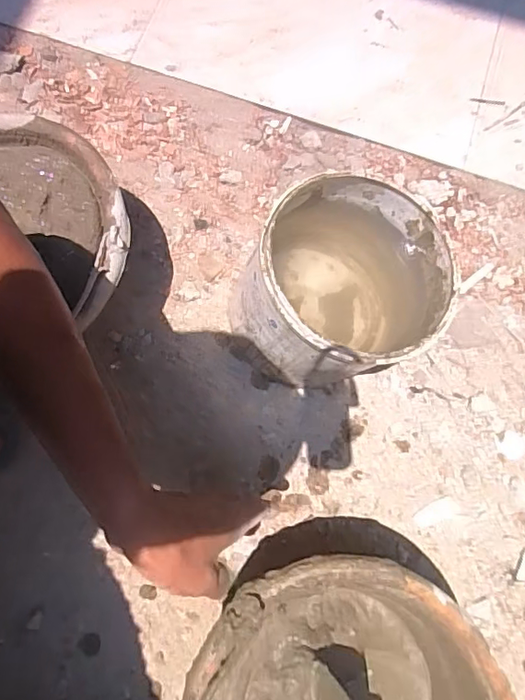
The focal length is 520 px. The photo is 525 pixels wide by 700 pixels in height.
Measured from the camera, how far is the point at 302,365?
527 mm

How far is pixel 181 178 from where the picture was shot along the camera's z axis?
0.670 metres

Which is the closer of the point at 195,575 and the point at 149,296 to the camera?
the point at 195,575

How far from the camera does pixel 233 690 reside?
44.5cm

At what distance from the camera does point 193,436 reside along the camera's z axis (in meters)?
0.604

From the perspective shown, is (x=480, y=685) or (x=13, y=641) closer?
(x=480, y=685)

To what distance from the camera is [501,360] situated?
0.688 meters

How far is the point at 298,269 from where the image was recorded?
61.9cm

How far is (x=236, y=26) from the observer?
0.705 m

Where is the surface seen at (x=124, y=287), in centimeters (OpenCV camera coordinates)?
(-17.1, -7.9, 61.8)

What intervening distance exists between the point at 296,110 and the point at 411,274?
0.311 metres

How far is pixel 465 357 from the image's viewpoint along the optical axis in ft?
2.227

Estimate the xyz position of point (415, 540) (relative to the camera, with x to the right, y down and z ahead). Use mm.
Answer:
(157, 195, 630)

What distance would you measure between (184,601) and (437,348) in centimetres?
40.3

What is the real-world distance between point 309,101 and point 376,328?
1.116 ft

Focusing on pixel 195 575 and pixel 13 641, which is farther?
pixel 13 641

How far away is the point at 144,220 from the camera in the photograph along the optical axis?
63.4 cm

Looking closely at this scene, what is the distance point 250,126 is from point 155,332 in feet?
1.078

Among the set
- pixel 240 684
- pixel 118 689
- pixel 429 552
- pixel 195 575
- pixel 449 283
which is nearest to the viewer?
pixel 195 575

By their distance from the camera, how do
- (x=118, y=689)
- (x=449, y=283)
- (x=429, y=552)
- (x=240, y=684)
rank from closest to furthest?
(x=240, y=684), (x=449, y=283), (x=118, y=689), (x=429, y=552)

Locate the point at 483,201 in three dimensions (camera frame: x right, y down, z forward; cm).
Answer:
(29.0, -20.6, 72.4)

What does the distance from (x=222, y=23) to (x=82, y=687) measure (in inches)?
32.90

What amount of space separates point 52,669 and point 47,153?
1.722 feet
